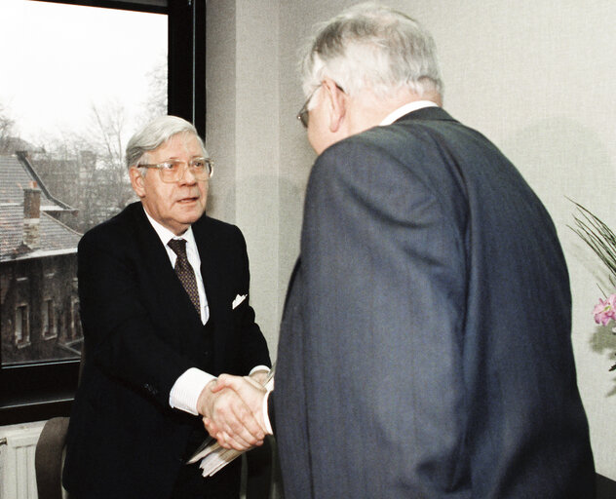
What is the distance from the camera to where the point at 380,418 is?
0.73 m

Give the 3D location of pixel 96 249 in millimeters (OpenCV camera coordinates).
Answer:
(-637, -1, 1777)

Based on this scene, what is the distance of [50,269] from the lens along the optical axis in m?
2.69

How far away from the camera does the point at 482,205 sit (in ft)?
2.67

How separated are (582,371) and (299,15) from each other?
196 cm

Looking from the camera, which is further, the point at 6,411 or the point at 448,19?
the point at 6,411

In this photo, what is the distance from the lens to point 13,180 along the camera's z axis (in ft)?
8.54

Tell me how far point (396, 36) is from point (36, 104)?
217 centimetres

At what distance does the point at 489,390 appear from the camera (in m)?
0.80

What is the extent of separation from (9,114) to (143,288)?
53.8 inches

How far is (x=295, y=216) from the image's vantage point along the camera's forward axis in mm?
2775

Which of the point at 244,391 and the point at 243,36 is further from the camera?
the point at 243,36

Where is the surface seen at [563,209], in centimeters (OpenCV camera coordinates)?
(63, -10, 145)

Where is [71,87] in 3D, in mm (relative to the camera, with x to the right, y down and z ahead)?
(-1093, -750, 2721)

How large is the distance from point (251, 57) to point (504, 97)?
4.97 ft

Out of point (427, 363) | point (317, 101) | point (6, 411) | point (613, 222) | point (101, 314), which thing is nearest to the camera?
point (427, 363)

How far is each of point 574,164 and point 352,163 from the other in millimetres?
852

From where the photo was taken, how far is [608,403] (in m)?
1.37

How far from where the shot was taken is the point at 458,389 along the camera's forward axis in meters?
0.74

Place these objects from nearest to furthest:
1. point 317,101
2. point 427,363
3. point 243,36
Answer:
point 427,363, point 317,101, point 243,36

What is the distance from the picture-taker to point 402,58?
96 cm

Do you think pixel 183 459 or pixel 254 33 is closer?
pixel 183 459

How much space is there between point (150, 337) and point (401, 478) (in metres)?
1.09
